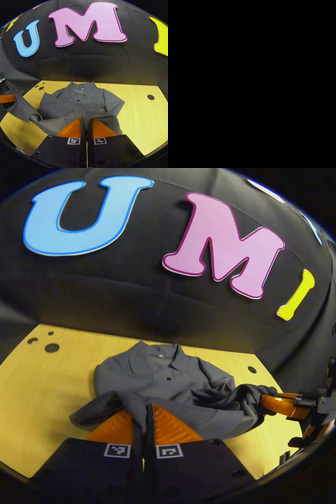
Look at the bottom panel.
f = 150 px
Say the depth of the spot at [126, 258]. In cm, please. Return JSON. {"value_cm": 31.6}
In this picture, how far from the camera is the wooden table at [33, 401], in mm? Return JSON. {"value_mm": 216}
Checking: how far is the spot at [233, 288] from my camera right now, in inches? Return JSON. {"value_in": 16.4}
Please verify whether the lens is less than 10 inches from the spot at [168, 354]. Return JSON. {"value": false}
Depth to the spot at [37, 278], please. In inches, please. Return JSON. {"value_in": 11.1}
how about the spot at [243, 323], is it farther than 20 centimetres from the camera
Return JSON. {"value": true}
